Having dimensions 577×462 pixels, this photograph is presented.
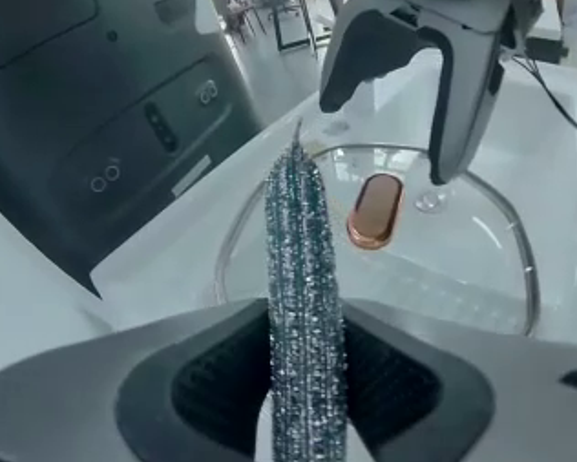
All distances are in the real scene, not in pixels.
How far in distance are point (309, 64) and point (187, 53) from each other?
208.2 centimetres

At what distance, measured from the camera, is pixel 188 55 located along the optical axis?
0.388 metres

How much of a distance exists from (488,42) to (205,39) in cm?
47.5

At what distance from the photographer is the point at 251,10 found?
105.18 inches

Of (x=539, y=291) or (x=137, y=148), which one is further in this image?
(x=137, y=148)

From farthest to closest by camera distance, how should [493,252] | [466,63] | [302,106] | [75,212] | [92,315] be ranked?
1. [302,106]
2. [75,212]
3. [92,315]
4. [493,252]
5. [466,63]

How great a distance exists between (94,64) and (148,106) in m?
0.104

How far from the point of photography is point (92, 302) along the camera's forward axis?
0.293 meters

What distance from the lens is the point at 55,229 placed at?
32.1 centimetres

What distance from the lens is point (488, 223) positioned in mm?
259

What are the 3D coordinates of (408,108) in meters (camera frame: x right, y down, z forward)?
(0.199, -0.194, 0.394)

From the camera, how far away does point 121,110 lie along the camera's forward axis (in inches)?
13.01

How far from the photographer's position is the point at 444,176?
13.6 centimetres

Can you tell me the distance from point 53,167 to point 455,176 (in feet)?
1.402

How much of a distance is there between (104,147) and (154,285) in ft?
0.689

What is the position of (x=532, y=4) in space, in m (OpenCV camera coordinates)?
(0.133, -0.111, 0.081)

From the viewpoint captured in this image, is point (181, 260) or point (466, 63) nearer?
point (466, 63)

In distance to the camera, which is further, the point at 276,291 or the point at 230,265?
the point at 230,265

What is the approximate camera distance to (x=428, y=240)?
11.33 inches

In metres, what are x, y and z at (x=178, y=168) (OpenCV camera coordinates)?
(-0.191, -0.101, 0.446)

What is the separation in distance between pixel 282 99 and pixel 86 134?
1841mm

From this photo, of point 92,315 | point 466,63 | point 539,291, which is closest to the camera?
point 466,63

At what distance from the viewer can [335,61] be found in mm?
188
